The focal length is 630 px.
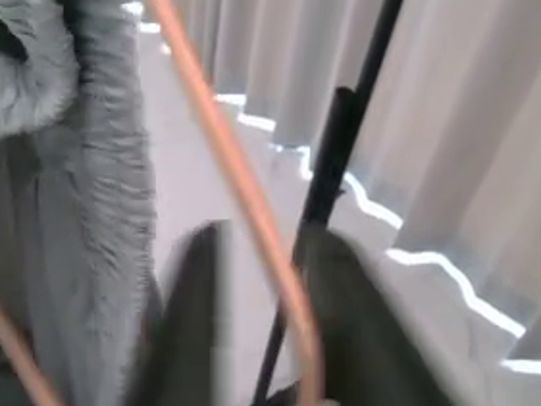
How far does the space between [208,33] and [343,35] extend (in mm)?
609

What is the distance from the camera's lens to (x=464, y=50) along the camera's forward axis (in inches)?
59.13

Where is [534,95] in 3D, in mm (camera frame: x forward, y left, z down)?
(1414, -564, -229)

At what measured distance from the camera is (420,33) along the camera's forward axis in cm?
159.0

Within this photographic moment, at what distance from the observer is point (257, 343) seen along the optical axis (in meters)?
1.438

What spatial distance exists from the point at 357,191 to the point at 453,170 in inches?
14.58

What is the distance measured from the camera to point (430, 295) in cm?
165.7

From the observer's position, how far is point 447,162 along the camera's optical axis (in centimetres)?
160.1

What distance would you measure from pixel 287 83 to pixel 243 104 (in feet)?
0.830

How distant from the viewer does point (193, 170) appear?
1896 millimetres

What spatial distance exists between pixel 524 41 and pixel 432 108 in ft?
0.970

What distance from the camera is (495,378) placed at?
58.08 inches

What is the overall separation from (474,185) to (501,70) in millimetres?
301

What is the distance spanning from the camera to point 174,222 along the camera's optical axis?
1.685 m

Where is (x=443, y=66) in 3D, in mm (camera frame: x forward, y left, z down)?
(1566, -412, -325)

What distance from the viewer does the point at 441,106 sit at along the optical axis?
1605 mm

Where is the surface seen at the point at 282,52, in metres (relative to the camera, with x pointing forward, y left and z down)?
(1.957, -0.031, -0.457)
